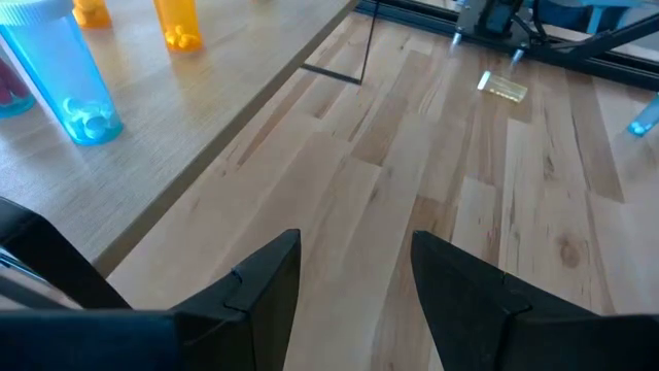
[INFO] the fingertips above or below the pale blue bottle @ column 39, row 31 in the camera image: below
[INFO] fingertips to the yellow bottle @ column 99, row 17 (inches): 9.5
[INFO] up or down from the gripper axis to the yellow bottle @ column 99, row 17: up
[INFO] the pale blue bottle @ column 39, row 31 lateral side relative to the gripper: left
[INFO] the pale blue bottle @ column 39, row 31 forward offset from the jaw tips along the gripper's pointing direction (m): 0.033
